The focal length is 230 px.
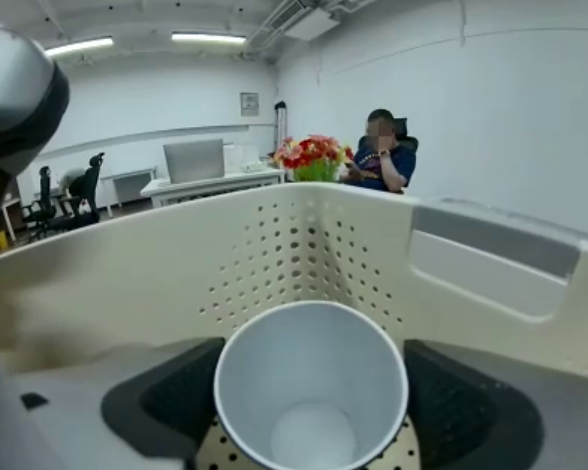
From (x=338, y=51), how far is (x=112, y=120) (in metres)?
4.431

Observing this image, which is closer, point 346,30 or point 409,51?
point 409,51

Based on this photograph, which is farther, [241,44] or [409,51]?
[241,44]

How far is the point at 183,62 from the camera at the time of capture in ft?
12.314

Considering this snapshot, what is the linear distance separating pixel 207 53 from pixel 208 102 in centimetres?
107.9

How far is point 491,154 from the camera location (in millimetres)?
1621

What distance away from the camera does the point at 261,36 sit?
139.86 inches

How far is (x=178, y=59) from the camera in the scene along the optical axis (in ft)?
12.088

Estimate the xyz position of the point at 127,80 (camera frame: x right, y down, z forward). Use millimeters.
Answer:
(-3360, -3032, 3399)

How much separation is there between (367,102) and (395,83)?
52.9cm

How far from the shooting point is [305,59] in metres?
3.681

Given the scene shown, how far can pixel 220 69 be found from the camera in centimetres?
416.7

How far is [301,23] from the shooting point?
8.463ft

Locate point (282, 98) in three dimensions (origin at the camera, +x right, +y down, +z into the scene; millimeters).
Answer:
(-315, -3195, 4757)

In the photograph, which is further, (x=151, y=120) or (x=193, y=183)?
(x=151, y=120)

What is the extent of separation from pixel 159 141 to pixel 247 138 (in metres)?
1.969

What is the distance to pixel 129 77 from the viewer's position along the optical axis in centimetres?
338.6

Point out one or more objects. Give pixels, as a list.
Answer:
- upright white cup (311, 371)
